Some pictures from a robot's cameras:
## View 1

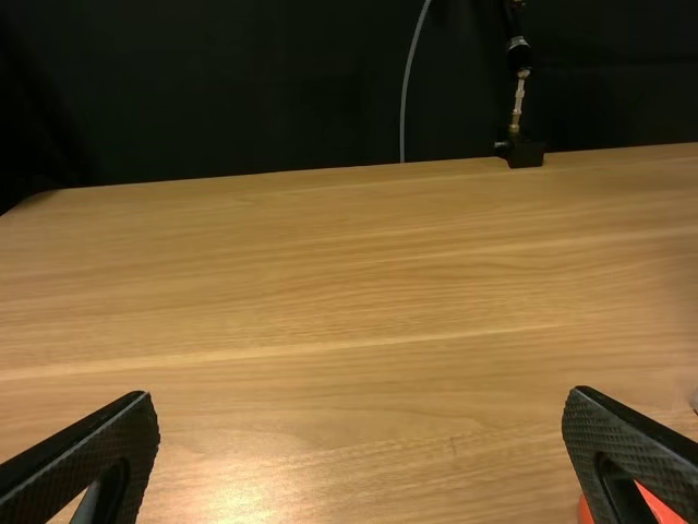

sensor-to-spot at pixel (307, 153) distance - 68.1cm
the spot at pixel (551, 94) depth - 66.5cm
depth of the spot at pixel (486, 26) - 60.7cm
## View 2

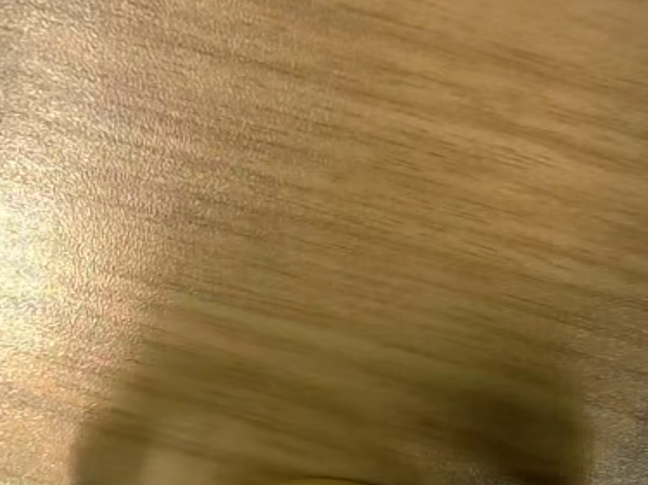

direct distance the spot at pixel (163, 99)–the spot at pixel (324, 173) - 2.2cm
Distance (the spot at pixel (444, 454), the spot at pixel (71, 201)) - 6.4cm
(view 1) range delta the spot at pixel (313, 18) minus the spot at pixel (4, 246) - 13.0cm
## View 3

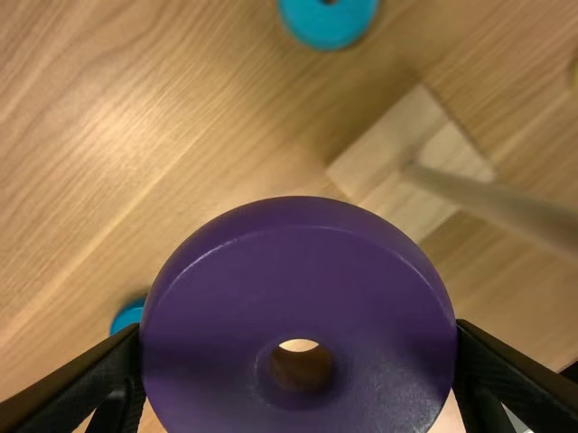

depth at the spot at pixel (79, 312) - 28.6cm
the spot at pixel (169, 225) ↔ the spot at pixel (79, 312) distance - 10.9cm
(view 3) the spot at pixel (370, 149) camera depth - 23.6cm
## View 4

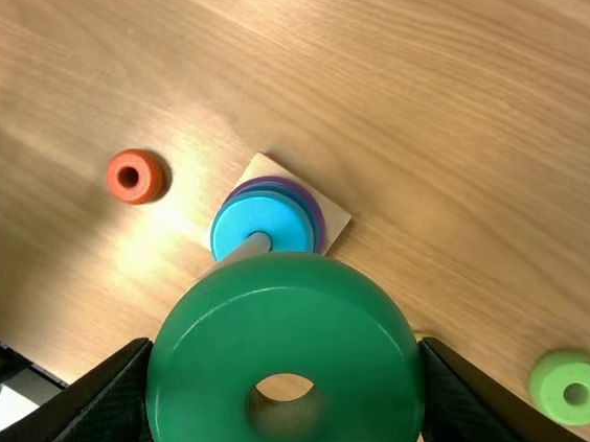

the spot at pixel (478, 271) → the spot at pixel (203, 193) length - 22.2cm
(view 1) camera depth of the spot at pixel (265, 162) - 68.3cm
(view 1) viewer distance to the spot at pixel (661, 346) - 29.5cm
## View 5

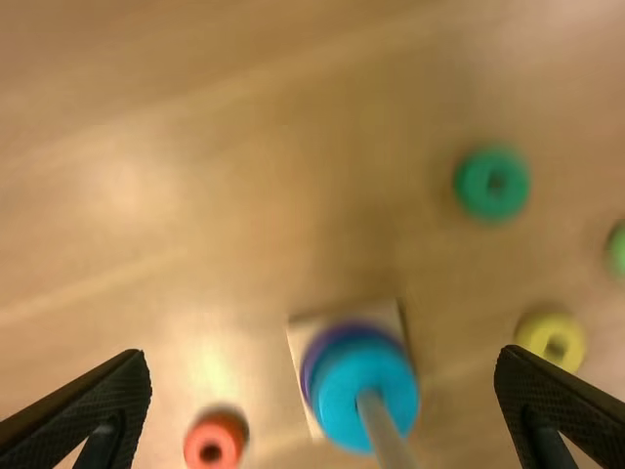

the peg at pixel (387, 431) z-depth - 16.5cm
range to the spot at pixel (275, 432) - 24.5cm
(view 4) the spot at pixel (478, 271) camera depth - 31.3cm
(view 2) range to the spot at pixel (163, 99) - 8.6cm
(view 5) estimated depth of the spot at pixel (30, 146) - 23.8cm
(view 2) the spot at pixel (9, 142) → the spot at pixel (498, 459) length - 8.1cm
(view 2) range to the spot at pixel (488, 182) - 8.8cm
